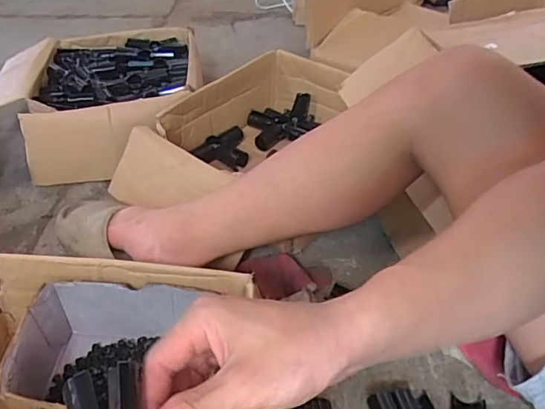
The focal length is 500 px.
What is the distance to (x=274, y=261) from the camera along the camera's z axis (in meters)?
0.71

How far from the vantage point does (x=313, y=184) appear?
22.44 inches

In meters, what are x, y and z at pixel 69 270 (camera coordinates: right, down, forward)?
(-0.237, 0.077, 0.560)

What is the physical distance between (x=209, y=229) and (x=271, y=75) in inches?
19.22

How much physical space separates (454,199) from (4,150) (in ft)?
2.73

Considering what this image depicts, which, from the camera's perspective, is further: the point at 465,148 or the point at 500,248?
the point at 465,148

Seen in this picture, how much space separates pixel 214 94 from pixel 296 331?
66.8 centimetres

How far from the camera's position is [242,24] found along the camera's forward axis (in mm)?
1457

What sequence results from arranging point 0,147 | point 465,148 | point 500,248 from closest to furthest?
1. point 500,248
2. point 465,148
3. point 0,147

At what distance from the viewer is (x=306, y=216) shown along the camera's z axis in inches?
23.11

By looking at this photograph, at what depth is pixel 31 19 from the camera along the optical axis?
1.55 metres

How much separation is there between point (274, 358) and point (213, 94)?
2.224ft

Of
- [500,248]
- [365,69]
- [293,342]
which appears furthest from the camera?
[365,69]

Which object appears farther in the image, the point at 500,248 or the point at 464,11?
the point at 464,11

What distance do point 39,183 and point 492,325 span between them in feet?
2.50

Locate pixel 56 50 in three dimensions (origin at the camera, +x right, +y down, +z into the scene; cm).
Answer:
(-47.8, -34.2, 103.8)

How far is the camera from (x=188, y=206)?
622mm

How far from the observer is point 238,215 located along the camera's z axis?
1.959 ft

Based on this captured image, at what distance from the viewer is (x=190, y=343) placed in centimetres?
29.9

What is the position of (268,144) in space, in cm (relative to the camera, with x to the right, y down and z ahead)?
(-1.1, -11.4, 94.1)

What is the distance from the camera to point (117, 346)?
595mm

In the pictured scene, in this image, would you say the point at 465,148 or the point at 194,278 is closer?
the point at 465,148

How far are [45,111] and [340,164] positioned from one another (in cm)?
55.8
